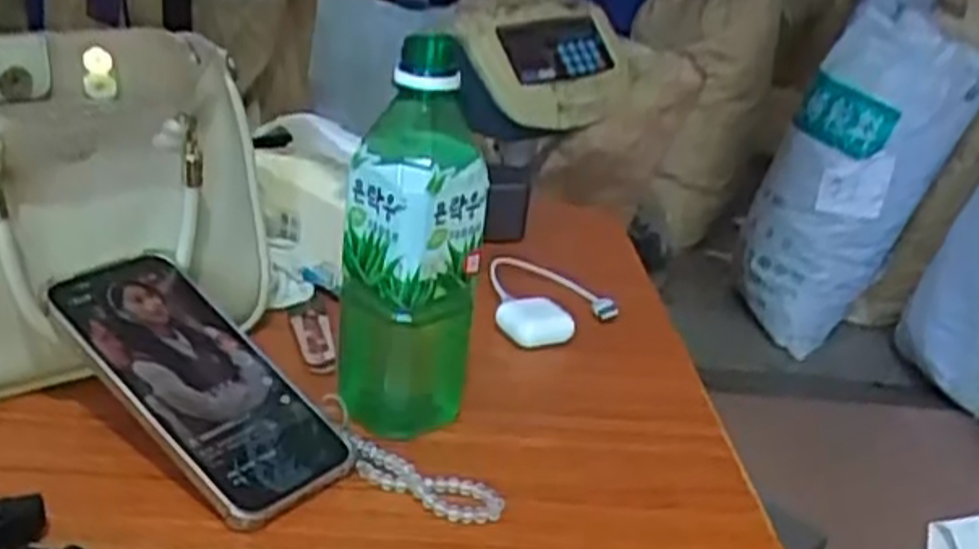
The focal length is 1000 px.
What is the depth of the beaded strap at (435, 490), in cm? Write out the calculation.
Opposite edges: (355, 459), (501, 516)
Real span ≈ 8.0 cm
Apparent span = √((501 - 355)² + (516 - 459)²) = 157 px
Depth = focal length × real span / apparent span = 1000 × 8.0 / 157 = 51.0 cm
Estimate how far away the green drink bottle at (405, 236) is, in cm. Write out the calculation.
Opposite edges: (435, 32), (390, 439)
Real span ≈ 21.8 cm
Apparent span = √((435 - 390)² + (439 - 32)²) = 409 px
Depth = focal length × real span / apparent span = 1000 × 21.8 / 409 = 53.3 cm
